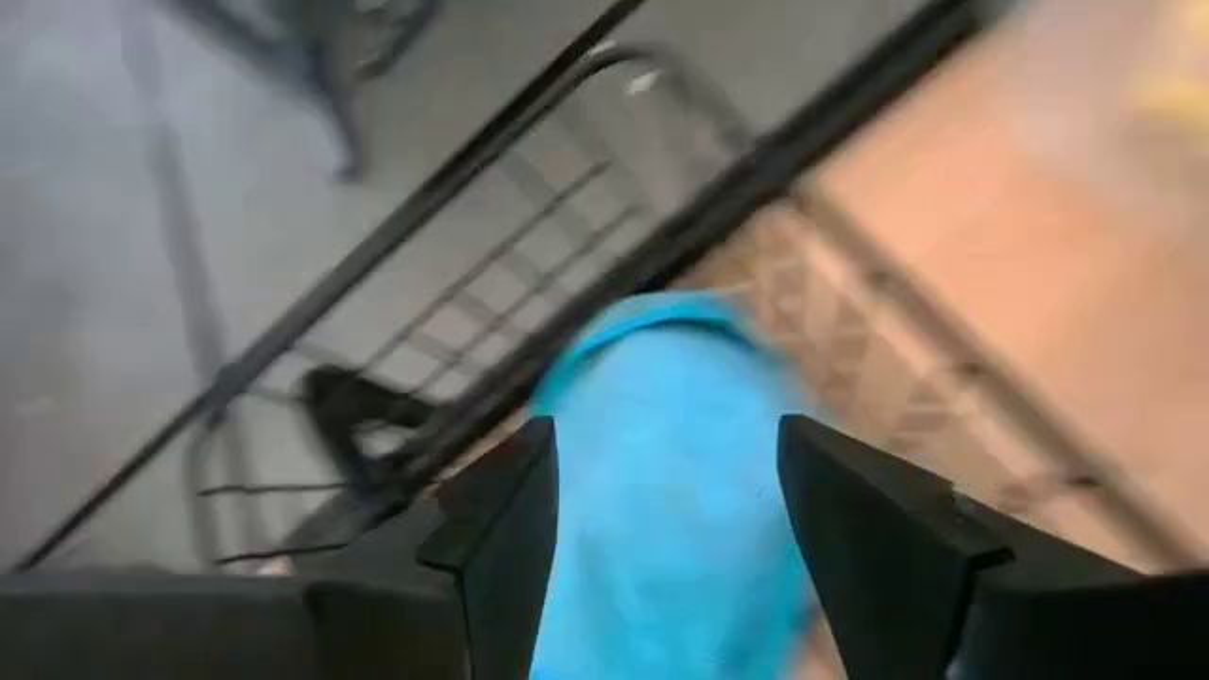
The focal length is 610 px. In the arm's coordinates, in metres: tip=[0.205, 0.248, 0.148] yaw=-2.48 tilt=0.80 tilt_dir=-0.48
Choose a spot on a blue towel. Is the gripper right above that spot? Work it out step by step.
Blue towel: at (673, 480)
Going straight down, the gripper lands at: (796, 521)
Gap right in the image ≈ -0.036 m
Gap up in the image ≈ 0.013 m
Image right, in the arm's axes = (cos(yaw), sin(yaw)) = (cos(-2.48), sin(-2.48)) = (-0.789, -0.614)
Image up, in the arm's axes = (-sin(yaw), cos(yaw)) = (0.614, -0.789)
Move = gap right · image right + gap up · image up = -0.036 · (-0.789, -0.614) + 0.013 · (0.614, -0.789) = (0.036, 0.012) m
Target = tip + move = (0.205, 0.248) + (0.036, 0.012) = (0.241, 0.260) m
Distance to move = √(0.036² + 0.012²) = 0.038 m
Lined up (within 0.02 m)? 0.038 ≥ 0.02, so no
